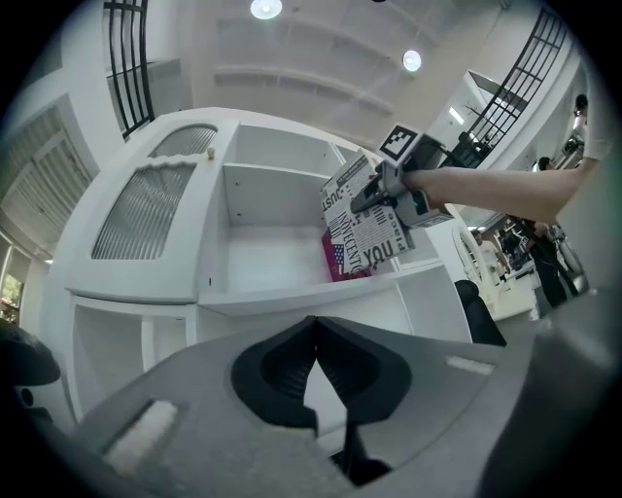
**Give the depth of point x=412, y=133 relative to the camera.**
15.6cm.

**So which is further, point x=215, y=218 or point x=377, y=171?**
Point x=215, y=218.

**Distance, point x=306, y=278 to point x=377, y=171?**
38.7cm.

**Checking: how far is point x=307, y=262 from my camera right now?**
53.0cm.

